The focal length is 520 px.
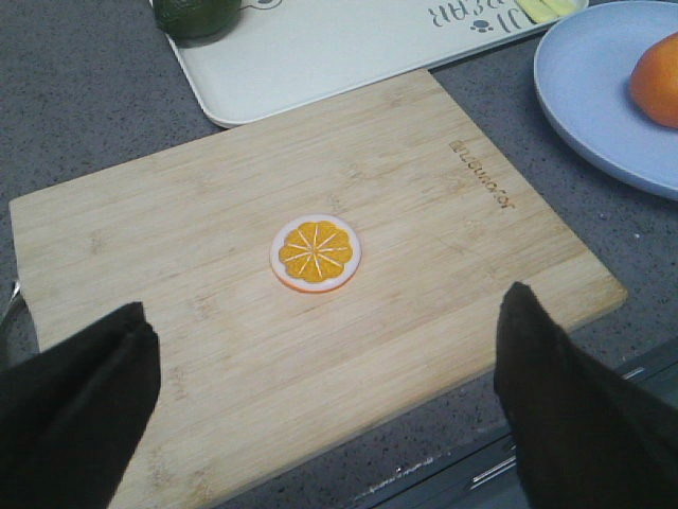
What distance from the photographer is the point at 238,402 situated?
27.9cm

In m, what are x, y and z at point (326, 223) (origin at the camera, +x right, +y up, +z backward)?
(-0.009, 0.005, -0.341)

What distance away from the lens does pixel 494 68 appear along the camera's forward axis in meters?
0.45

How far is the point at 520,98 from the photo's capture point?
431mm

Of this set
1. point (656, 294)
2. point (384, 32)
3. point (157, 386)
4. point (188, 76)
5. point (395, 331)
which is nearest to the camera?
point (157, 386)

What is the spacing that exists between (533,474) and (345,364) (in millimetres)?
204

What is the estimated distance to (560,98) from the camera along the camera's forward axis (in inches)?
16.47

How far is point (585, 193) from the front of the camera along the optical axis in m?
0.37

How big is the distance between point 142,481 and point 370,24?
41.6 cm

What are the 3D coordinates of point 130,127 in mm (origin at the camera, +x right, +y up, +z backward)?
(-168, 83, -420)

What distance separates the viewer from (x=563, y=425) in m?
0.08

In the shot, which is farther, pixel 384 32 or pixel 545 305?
pixel 384 32

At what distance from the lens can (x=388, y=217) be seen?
0.35m

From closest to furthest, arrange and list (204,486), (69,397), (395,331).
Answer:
(69,397), (204,486), (395,331)

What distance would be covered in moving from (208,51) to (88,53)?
0.360ft

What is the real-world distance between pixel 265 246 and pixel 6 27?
383mm

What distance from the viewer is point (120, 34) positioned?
19.44 inches

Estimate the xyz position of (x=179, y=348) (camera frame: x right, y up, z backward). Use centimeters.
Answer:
(-9.1, -6.6, -29.6)

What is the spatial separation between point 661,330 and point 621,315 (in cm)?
2.2

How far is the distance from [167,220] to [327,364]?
0.15 metres

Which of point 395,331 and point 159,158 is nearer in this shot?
point 395,331

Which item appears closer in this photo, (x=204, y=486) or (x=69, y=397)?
(x=69, y=397)

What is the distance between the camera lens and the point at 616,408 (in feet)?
0.24
